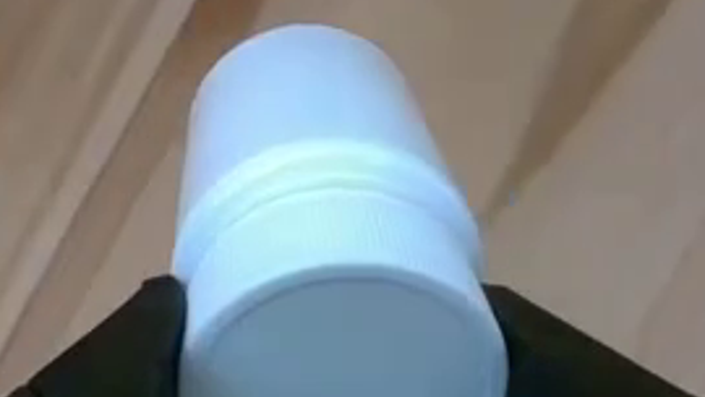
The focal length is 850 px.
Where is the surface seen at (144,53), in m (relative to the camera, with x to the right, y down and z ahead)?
(-0.051, -0.036, 0.204)

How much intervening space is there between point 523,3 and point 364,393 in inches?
7.00

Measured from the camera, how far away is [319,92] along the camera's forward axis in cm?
11.4

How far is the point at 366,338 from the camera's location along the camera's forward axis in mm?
86

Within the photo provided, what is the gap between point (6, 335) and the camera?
0.207 meters

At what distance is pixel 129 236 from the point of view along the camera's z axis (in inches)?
8.41

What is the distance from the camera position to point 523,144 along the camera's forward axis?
10.02 inches

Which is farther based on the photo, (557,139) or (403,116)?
(557,139)

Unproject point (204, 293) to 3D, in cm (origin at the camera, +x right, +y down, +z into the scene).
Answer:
(-1.6, 1.0, 8.8)

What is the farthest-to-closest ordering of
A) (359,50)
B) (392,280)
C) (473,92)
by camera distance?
(473,92)
(359,50)
(392,280)

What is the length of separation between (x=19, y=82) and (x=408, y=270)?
14.4 centimetres

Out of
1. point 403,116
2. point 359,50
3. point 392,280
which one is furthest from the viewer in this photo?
point 359,50

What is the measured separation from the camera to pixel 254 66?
12.9cm

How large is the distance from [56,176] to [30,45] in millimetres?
32

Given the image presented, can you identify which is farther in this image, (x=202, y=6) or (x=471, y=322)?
(x=202, y=6)

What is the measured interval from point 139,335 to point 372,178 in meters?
0.031

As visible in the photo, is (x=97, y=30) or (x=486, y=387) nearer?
(x=486, y=387)

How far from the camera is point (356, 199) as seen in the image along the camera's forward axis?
0.302 ft

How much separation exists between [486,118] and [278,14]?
70 mm

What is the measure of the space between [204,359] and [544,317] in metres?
0.039

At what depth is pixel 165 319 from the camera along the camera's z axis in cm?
9.0

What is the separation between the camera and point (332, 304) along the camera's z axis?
0.274 feet

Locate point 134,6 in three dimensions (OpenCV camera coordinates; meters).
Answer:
(-0.053, -0.047, 0.200)
